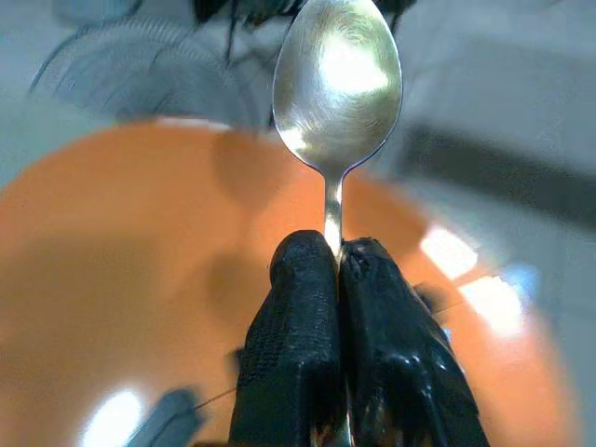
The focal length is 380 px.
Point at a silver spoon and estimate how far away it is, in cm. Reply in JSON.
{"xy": [336, 85], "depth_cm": 11.9}
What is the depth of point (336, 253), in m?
0.102
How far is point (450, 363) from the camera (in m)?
0.062
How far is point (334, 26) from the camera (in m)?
0.118
